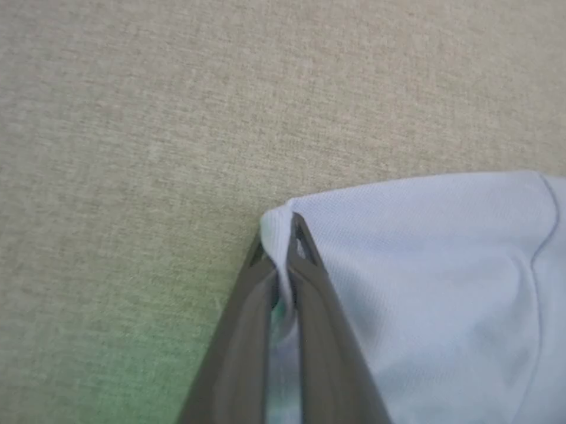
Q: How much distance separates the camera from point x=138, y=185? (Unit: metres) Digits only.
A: 0.100
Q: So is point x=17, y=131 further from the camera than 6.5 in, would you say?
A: nope
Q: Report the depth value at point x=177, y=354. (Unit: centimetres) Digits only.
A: 9.2
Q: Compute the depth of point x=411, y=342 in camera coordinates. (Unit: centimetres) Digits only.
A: 10.1
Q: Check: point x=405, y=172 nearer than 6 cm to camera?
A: nope
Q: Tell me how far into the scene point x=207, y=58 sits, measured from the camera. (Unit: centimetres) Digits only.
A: 11.6
